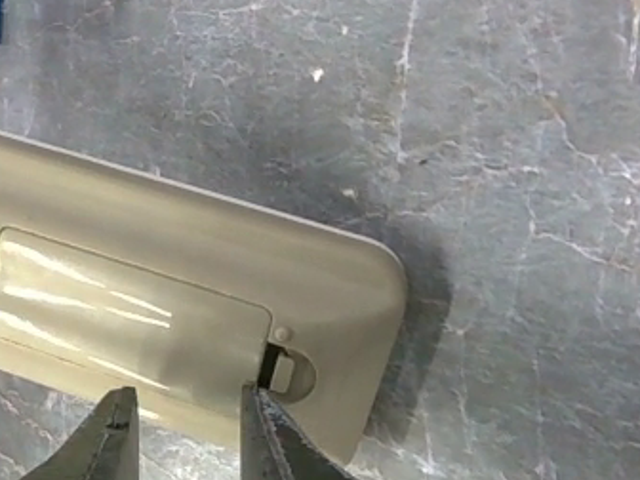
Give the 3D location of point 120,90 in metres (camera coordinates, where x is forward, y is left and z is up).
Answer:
(0.232, 0.057, 0.042)

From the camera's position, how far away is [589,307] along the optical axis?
0.452 ft

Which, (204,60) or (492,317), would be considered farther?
(204,60)

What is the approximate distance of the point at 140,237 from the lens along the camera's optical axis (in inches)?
6.00

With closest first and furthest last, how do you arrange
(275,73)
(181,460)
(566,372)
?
(566,372) < (275,73) < (181,460)

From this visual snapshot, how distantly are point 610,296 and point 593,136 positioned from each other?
0.025 meters

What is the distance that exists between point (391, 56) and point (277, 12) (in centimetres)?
3.5

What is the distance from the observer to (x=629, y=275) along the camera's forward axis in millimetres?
133

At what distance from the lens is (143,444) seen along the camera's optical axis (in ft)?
0.774

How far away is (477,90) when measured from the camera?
5.94 inches

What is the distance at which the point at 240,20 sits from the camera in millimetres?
194

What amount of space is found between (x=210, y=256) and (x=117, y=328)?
0.077ft

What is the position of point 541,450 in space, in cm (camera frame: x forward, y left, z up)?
(14.5, -3.7, -3.6)

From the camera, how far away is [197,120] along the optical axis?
0.682 ft

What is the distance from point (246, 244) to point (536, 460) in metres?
0.063

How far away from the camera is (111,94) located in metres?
0.236

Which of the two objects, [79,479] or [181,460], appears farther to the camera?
[181,460]

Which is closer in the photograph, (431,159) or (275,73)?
(431,159)

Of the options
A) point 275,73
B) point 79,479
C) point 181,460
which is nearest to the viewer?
point 79,479

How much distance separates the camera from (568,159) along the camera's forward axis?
13.9cm

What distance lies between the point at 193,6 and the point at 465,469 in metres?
0.127

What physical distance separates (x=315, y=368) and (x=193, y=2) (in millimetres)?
102

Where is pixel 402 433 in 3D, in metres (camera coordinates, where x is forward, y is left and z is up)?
(0.166, -0.016, -0.039)
